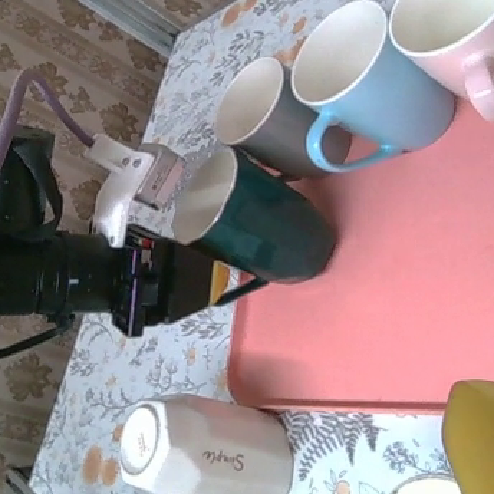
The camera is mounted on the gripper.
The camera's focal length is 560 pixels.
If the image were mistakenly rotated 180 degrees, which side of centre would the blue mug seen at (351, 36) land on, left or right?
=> left
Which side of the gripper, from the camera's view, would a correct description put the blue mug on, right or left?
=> right
